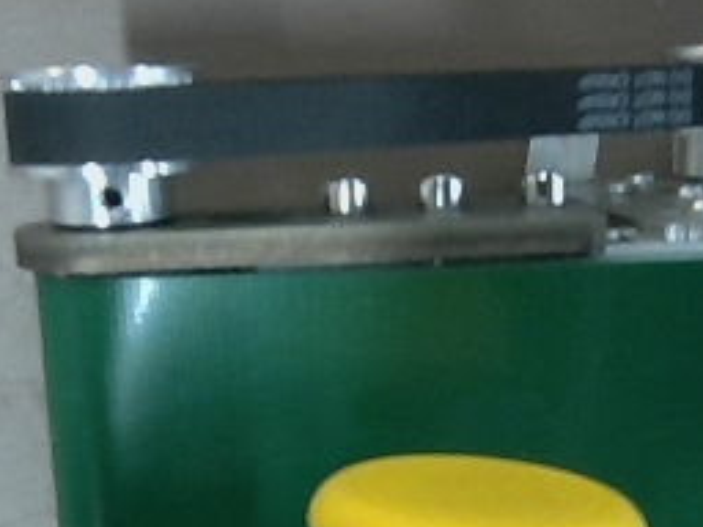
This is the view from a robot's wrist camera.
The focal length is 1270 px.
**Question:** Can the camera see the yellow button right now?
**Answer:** yes

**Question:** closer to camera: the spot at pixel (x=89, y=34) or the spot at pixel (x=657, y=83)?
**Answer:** the spot at pixel (x=657, y=83)

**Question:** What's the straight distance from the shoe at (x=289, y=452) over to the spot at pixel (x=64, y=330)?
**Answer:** not in the image

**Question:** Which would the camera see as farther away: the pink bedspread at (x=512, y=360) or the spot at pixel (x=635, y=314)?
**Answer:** no pink bedspread in this image

